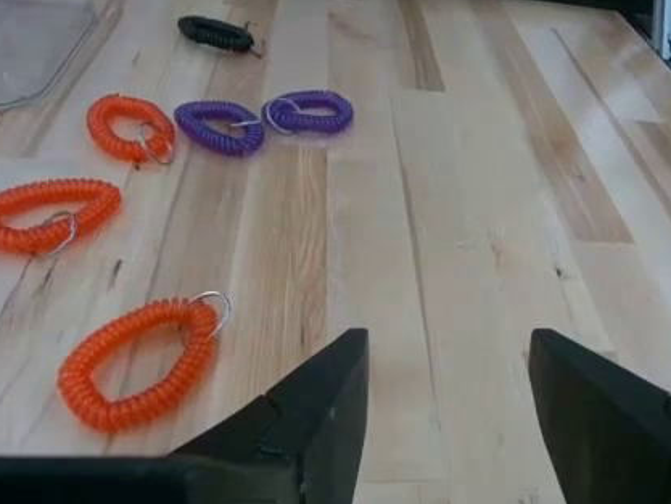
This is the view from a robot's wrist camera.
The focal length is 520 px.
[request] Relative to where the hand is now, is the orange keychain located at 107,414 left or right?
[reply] left
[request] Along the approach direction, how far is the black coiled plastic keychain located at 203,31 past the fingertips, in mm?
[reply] ~330 millimeters
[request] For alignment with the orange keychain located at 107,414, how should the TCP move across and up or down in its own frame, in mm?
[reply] left 119 millimeters; down 60 millimeters
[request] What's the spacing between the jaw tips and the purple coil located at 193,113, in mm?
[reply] ~276 millimeters
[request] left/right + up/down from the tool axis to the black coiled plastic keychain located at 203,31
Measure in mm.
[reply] left 164 millimeters; up 87 millimeters
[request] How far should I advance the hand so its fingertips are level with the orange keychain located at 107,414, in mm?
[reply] ~61 millimeters
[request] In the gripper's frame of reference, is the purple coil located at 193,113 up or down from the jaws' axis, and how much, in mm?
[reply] up 33 millimeters
